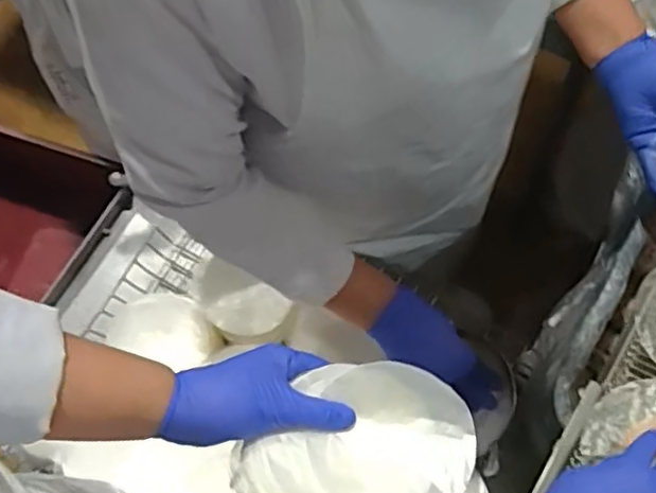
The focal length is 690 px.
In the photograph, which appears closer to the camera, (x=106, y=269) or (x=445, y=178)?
(x=445, y=178)

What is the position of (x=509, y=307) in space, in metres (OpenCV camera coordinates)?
(0.468, 0.160, 1.733)

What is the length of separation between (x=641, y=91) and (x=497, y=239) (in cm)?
96.5

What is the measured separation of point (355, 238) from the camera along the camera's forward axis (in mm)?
814

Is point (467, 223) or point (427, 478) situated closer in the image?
point (427, 478)

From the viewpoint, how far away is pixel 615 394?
548 millimetres

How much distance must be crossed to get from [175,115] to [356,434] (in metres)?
0.282

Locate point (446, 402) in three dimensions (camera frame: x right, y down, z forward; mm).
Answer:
(86, 112, 480)

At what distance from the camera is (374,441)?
48.9 cm

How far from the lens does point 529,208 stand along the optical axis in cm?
158.2

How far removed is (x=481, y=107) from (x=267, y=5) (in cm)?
23.4

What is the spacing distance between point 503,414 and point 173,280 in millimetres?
473

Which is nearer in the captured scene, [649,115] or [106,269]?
[649,115]

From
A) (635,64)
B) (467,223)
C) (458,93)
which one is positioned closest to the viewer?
(458,93)

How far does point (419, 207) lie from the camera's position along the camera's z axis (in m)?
0.770

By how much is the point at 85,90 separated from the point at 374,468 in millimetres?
838

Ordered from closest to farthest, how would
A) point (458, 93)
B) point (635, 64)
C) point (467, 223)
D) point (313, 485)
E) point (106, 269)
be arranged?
1. point (313, 485)
2. point (458, 93)
3. point (635, 64)
4. point (467, 223)
5. point (106, 269)

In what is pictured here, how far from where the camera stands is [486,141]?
69.5cm

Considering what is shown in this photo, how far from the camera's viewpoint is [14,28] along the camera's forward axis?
2.037 meters

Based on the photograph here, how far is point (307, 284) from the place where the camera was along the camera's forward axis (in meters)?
0.675

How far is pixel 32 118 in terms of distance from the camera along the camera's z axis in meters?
2.059

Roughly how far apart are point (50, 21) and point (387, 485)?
2.480 ft

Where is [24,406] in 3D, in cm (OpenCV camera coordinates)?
(-17.8, 9.6, 40.9)
